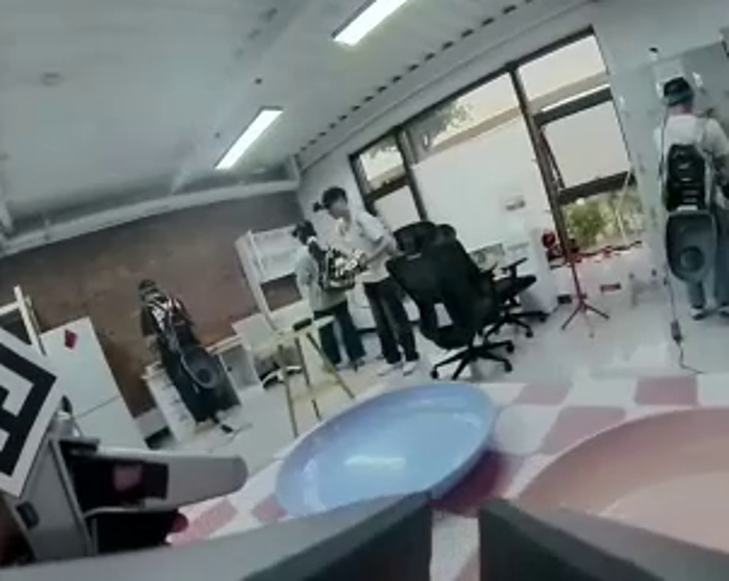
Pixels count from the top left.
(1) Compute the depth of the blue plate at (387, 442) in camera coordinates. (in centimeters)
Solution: 41.9
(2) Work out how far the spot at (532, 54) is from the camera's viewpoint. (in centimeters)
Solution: 304.0
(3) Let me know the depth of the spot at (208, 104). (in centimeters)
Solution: 321.9
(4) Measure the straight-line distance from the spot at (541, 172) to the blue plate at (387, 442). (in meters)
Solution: 3.660
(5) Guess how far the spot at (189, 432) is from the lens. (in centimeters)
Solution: 384.5
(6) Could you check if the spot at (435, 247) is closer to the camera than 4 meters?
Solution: yep
